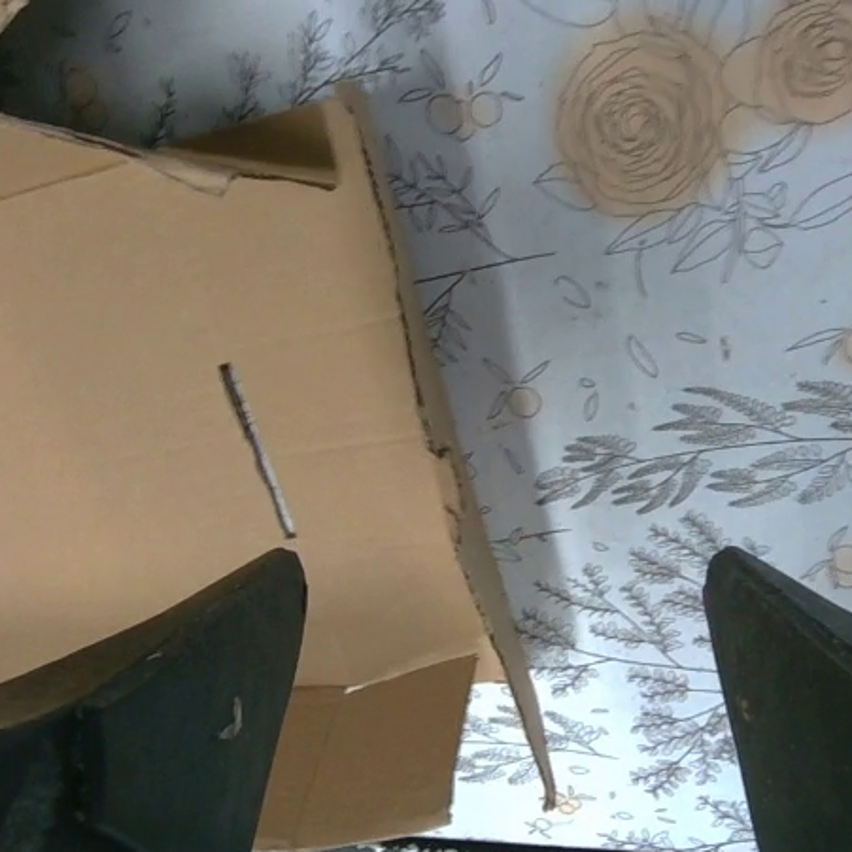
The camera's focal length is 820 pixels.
* **left or right from the jaws to the cardboard located at <68, 376>:** left
* **forward gap from the fingertips along the gripper's axis to the cardboard located at <68, 376>:** 10.1 cm
